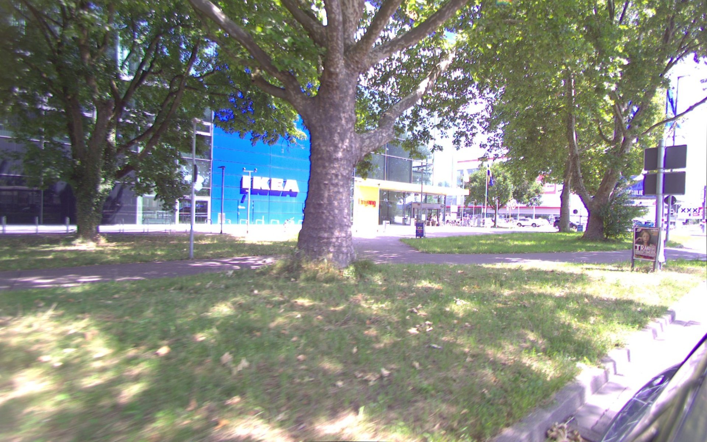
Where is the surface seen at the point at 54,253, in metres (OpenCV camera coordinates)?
(-9.92, 1.21, 12.32)

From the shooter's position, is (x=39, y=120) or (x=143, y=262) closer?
(x=143, y=262)

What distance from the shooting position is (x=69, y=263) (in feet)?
34.4

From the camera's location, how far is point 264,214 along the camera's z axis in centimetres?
3333

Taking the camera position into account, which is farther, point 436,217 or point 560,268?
point 436,217

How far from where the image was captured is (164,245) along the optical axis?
16.1 meters

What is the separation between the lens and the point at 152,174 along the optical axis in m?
16.8

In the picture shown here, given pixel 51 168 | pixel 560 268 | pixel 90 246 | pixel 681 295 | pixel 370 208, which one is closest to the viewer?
pixel 681 295

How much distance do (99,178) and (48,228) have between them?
324 inches

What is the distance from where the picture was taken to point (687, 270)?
32.7 ft

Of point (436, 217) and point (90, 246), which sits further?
point (436, 217)

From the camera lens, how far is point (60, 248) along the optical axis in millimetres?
14145

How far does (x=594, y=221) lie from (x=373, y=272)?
17.1 meters

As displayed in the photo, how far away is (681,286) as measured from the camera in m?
7.39

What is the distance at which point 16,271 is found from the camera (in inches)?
358

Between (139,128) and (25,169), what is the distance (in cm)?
566

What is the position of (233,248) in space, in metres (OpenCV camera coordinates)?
(-4.71, 1.26, 14.87)

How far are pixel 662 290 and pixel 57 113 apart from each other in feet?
68.6

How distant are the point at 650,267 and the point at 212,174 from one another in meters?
28.6

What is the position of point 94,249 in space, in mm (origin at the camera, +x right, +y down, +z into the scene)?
(-9593, 1202, 13774)

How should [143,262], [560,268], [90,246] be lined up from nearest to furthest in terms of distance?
[560,268] < [143,262] < [90,246]

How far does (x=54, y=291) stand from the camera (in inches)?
232

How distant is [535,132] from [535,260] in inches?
446
